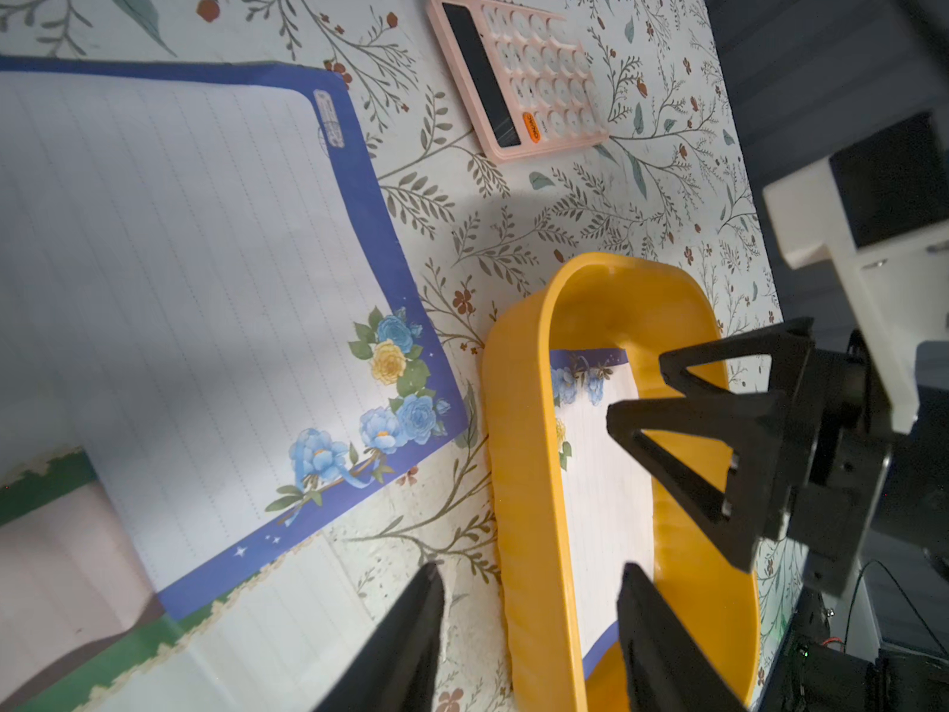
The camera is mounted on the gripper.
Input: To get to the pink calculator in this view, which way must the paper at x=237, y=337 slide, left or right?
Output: Right.
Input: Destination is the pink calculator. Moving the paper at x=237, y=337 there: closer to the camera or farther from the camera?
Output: Farther.
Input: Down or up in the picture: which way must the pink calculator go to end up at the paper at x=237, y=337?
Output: Down.
